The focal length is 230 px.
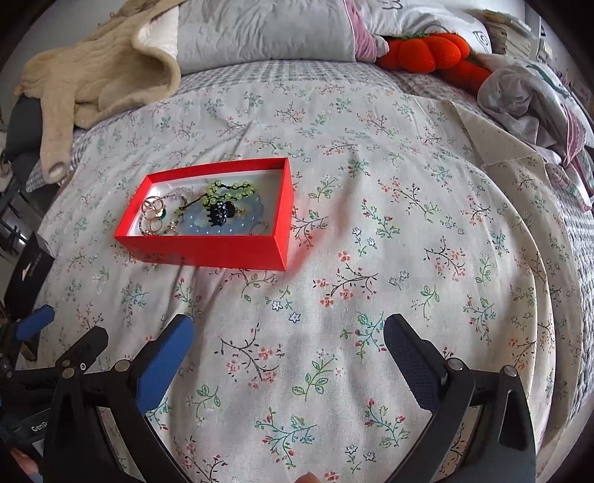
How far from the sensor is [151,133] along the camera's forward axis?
413mm

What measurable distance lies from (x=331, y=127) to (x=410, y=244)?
0.854 ft

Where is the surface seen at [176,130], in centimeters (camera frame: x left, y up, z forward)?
(24.9, 26.4, 40.4)

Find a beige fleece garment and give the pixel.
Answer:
(92, 81)

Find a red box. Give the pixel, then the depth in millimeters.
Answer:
(208, 250), 190 millimeters

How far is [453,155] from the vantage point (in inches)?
11.85

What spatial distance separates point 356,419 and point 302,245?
0.169m

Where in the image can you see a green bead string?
[231,190]

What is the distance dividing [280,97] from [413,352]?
45.8cm

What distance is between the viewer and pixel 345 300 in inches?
7.68

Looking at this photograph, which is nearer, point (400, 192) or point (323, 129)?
point (400, 192)

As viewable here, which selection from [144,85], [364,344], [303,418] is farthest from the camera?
[144,85]

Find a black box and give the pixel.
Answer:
[29, 275]

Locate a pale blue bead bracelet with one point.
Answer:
(230, 224)

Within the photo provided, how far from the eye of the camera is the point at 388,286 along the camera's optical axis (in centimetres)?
19.6

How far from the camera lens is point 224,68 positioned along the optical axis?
531mm

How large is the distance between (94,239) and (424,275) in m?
0.441

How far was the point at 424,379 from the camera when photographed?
0.205 ft

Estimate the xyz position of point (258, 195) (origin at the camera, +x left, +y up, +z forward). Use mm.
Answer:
(30, 51, 204)

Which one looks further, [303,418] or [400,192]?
[400,192]

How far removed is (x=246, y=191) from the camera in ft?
0.663

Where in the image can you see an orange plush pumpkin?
(430, 50)

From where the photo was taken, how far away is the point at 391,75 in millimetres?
487
